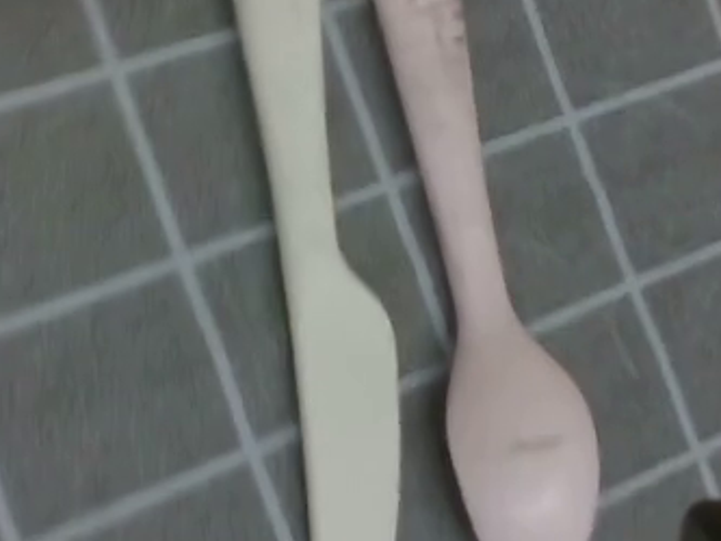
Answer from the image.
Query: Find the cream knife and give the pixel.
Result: (308,317)
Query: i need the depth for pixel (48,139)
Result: Its depth is about 25.1 centimeters.
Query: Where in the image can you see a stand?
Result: No stand in view, so I can't say.
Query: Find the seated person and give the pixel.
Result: I can't see the seated person here.
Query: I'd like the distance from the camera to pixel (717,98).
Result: That's 31.8 centimeters.
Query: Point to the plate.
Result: This image doesn't seem to have a plate in it.
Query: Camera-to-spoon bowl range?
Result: Maybe 26.8 centimeters.
